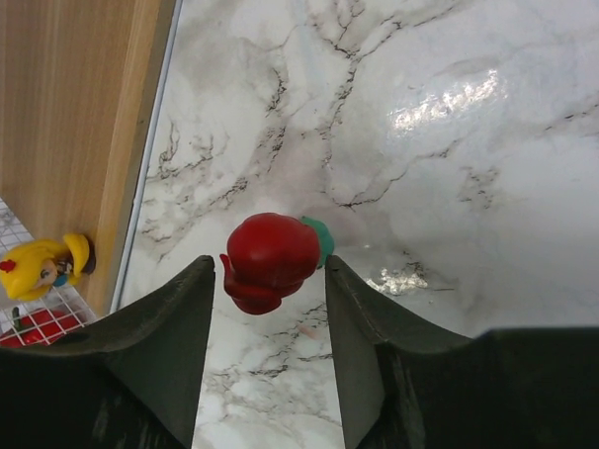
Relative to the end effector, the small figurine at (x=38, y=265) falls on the left.
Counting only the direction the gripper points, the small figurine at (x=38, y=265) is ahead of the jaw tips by five centimetres.
